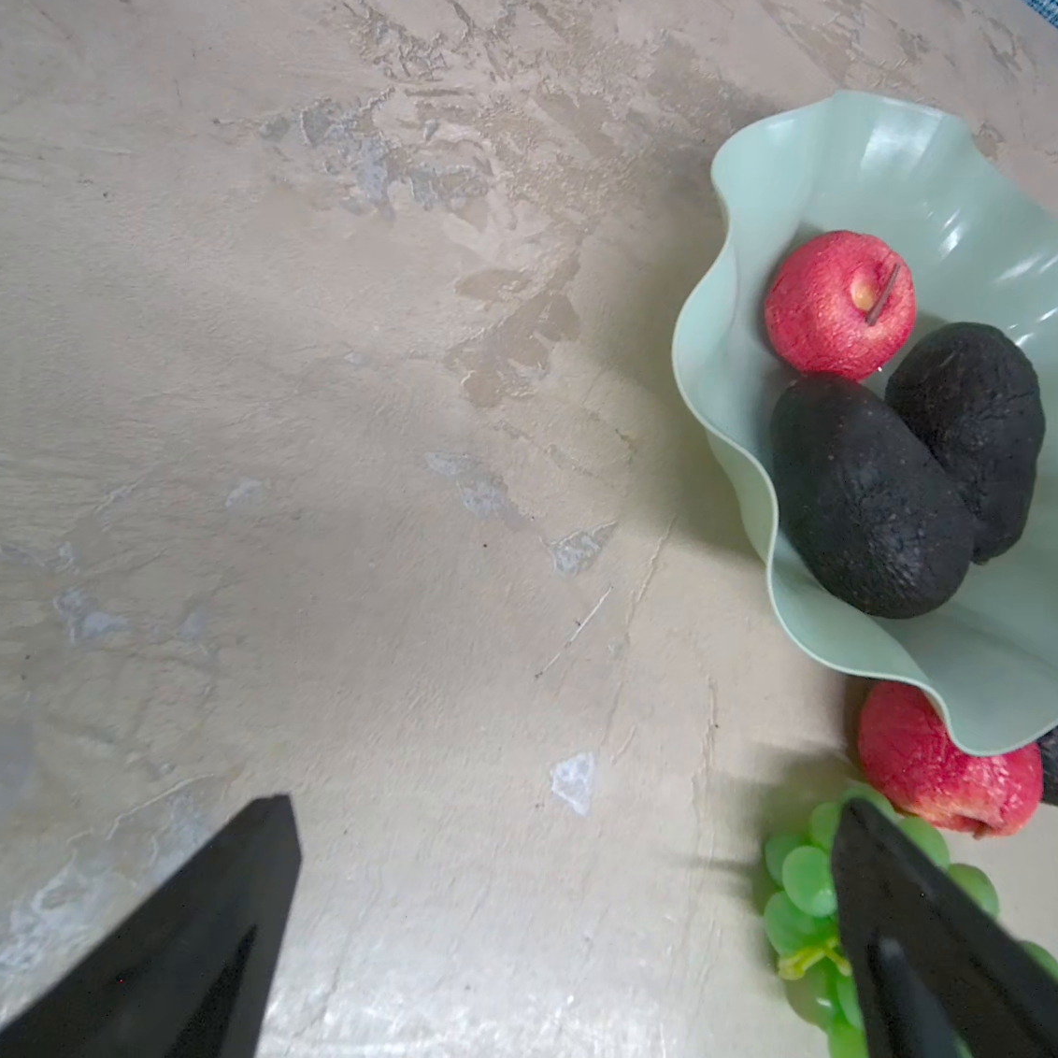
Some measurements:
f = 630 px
Hey, how wide's the red apple seen at [828, 289]? Use centimeters. Reply in plain English.
=> The red apple seen at [828, 289] is approximately 5.7 cm in width.
How far away from the viewer does the pale green fruit bowl sit? Use centimeters. Reply in plain English.
=> The estimated depth of the pale green fruit bowl from the camera is 25.6 cm.
Estimate the distance that separates the pale green fruit bowl seen at [871, 164] and the red apple seen at [828, 289]. Use centimeters. Reply in plain English.
=> A straight line from the pale green fruit bowl seen at [871, 164] to the red apple seen at [828, 289] would be 6.2 cm long.
